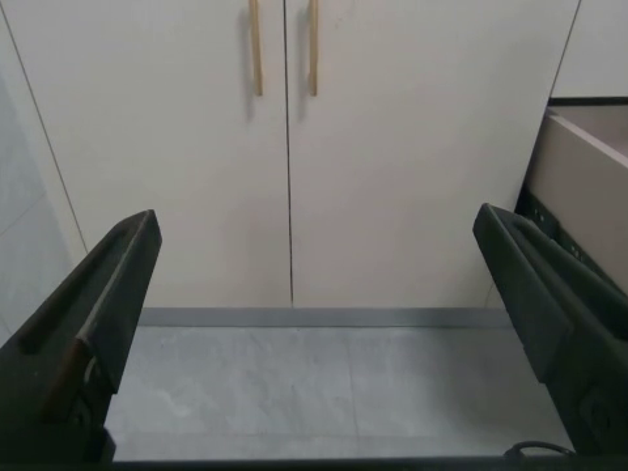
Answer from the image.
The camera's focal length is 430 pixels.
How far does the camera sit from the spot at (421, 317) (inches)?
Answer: 40.3
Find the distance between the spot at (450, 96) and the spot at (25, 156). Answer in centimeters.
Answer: 71.0
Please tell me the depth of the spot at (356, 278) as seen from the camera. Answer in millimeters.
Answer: 893
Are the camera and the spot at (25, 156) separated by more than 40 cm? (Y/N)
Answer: Y
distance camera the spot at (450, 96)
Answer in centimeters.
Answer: 67.9
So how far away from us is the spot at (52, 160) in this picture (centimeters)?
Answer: 71.2
